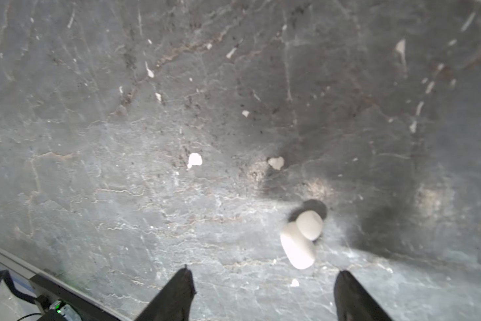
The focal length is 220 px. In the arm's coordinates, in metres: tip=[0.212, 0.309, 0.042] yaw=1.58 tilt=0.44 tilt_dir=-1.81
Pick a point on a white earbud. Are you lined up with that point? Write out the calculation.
White earbud: pixel (300, 240)
Spot straight below the gripper: (281, 241)
Error right in the image ≈ 0.010 m
Error up in the image ≈ 0.004 m
Image right, in the arm's axes = (cos(yaw), sin(yaw)) = (cos(1.58), sin(1.58)) = (-0.009, 1.000)
Image up, in the arm's axes = (-sin(yaw), cos(yaw)) = (-1.000, -0.009)
Move = error right × image right + error up × image up = 0.010 × (-0.009, 1.000) + 0.004 × (-1.000, -0.009) = (-0.004, 0.010) m
Goal = tip + move = (0.212, 0.309) + (-0.004, 0.010) = (0.208, 0.319) m
Length of the move = √((-0.004)² + 0.010²) = 0.011 m
Lined up (within 0.02 m)? 0.011 < 0.02, so yes
